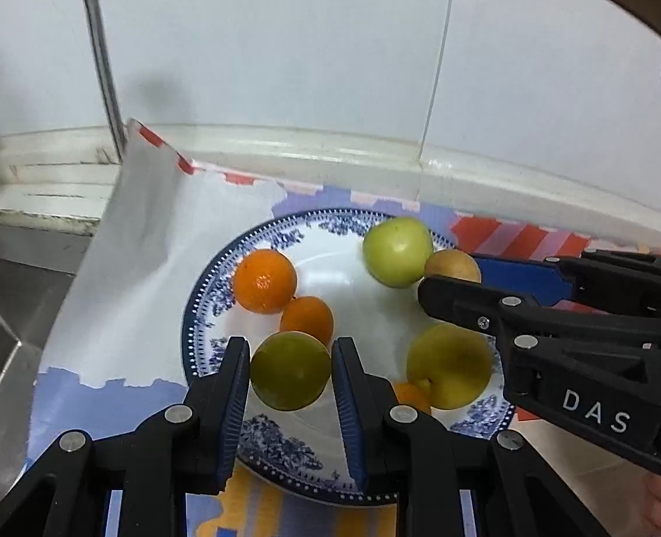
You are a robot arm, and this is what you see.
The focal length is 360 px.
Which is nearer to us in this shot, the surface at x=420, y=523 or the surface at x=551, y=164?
the surface at x=420, y=523
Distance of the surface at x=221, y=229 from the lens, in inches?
10.6 inches
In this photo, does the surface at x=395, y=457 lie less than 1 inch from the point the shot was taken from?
nope
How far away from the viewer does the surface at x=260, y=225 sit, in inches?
10.5 inches
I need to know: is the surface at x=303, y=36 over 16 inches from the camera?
nope
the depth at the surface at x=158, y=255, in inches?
9.8 inches
